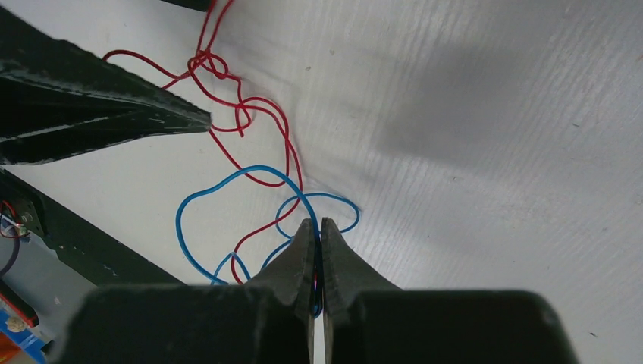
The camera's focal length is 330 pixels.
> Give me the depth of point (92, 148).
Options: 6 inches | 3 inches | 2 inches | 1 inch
6 inches
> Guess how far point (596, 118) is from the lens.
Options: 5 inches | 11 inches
5 inches
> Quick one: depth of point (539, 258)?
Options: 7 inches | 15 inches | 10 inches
7 inches
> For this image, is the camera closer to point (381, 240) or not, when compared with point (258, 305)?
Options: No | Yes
No
